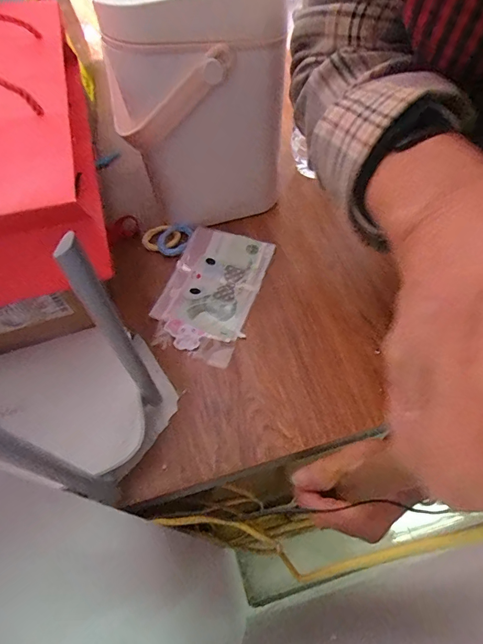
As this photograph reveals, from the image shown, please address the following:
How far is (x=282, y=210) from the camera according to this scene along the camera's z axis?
456mm

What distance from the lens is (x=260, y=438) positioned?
1.069 feet

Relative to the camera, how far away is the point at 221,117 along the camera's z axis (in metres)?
0.355

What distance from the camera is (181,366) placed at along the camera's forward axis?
14.43 inches

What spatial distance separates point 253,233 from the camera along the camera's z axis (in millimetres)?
442

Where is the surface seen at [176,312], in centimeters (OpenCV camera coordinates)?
(-6.6, -1.0, 39.2)

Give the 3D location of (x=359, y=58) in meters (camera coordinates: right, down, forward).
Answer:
(0.073, -0.163, 0.238)

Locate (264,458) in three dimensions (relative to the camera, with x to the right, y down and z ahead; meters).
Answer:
(0.019, 0.113, 0.317)

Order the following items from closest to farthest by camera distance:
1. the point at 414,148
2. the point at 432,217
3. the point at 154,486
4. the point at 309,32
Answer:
1. the point at 432,217
2. the point at 414,148
3. the point at 309,32
4. the point at 154,486

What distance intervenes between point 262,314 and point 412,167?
224 mm

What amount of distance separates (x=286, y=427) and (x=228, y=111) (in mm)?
287

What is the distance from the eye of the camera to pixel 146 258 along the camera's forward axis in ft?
1.456

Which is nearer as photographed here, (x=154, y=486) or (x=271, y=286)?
(x=154, y=486)

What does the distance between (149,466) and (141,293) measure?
196 millimetres

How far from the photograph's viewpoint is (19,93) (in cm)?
24.9

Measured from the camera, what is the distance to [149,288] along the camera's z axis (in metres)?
0.442

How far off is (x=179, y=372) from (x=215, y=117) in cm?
23.8

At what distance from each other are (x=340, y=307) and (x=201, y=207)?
0.199m

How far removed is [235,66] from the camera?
31.3 cm

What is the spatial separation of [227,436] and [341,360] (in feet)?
0.409

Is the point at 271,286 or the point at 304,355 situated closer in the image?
the point at 304,355

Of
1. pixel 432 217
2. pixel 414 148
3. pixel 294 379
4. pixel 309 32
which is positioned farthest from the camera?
pixel 294 379
